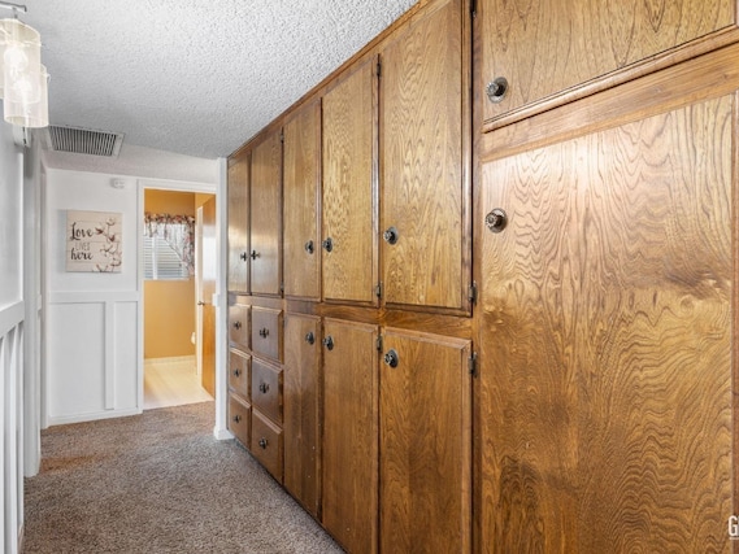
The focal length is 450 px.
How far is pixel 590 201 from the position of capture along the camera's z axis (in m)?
0.96

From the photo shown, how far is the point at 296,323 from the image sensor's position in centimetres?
228

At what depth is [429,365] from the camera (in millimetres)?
1423

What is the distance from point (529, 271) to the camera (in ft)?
3.59

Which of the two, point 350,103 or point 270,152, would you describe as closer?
point 350,103

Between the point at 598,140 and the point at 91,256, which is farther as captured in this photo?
the point at 91,256

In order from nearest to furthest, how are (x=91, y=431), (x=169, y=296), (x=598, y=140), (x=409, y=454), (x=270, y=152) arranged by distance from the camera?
(x=598, y=140) → (x=409, y=454) → (x=270, y=152) → (x=91, y=431) → (x=169, y=296)

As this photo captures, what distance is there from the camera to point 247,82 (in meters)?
2.04

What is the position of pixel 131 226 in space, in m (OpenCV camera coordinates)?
(-2.10, -0.45, 4.00)

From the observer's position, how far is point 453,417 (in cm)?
133

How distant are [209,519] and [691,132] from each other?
2.44m

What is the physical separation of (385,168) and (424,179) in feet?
0.79

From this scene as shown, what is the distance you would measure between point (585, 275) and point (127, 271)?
13.0 feet

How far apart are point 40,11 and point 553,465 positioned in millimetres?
2016

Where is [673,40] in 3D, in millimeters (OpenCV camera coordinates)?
(548, -426, 827)

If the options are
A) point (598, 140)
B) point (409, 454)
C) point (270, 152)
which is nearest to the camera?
point (598, 140)

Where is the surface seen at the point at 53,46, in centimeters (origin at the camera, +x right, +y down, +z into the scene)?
(-118, -86, 168)

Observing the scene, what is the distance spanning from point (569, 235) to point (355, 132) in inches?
41.2

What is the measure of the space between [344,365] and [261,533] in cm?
96

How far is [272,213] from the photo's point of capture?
8.48 feet

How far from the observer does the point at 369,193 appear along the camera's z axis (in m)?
1.72

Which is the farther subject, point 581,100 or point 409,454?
point 409,454

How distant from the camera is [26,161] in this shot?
244 centimetres
